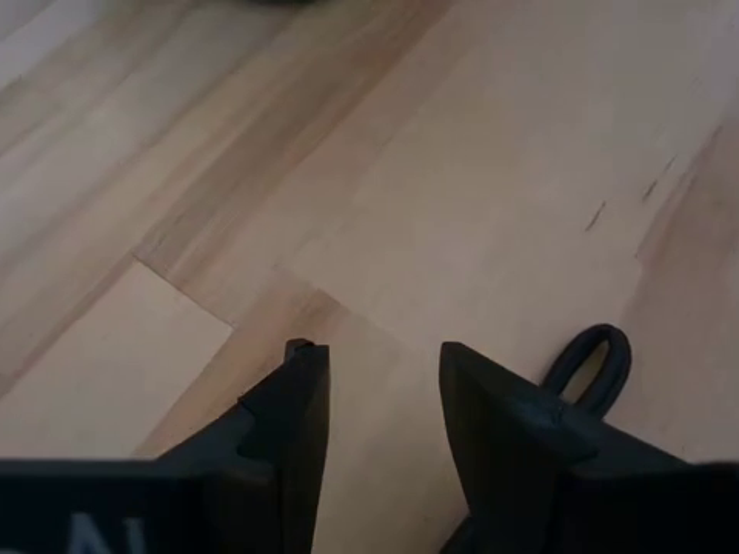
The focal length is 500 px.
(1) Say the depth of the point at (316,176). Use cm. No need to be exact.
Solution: 17 centimetres
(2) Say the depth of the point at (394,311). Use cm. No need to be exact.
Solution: 15 centimetres
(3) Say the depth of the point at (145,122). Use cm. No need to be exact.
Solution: 18 centimetres
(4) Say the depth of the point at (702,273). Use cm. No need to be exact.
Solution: 16 centimetres
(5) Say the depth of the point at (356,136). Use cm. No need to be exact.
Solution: 18 centimetres
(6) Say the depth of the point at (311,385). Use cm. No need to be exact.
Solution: 8 centimetres
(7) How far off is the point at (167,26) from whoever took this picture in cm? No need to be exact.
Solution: 19 centimetres
